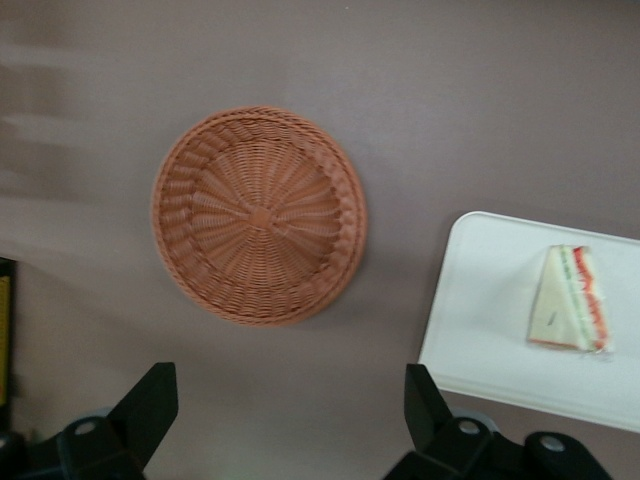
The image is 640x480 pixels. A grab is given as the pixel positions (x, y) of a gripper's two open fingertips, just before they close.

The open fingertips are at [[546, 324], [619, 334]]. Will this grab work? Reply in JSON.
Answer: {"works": true}

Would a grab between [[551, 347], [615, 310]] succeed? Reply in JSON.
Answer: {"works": false, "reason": "slips"}

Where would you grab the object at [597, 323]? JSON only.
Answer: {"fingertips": [[550, 349], [617, 326]]}

